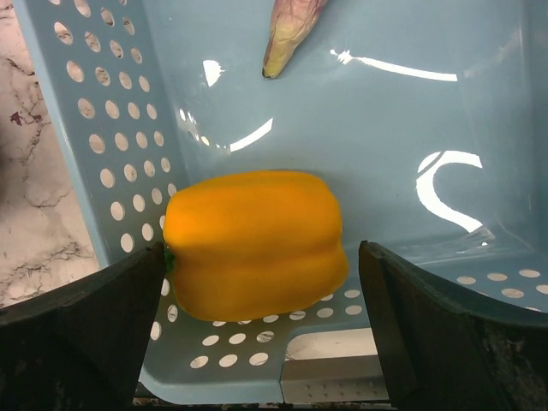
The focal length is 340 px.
### Can you tell me which is farther away, the pepper at (255, 231) or the eggplant at (287, 34)?
eggplant

### Can you tell me which is farther away, the spot at pixel (111, 174) or the spot at pixel (24, 221)?
spot at pixel (24, 221)

### Can you tell me which is farther away, the spot at pixel (163, 206) or the spot at pixel (63, 350)?
spot at pixel (163, 206)

### Can you tell me which is farther away, the spot at pixel (54, 271) or the spot at pixel (324, 93)?
spot at pixel (54, 271)

### How long would a straight line from the eggplant at (287, 34) to the pepper at (255, 231) be (centimeters)? Digits only.
9.7

### Range to the spot at pixel (342, 32) (centimeters)? Digits only.
17.5

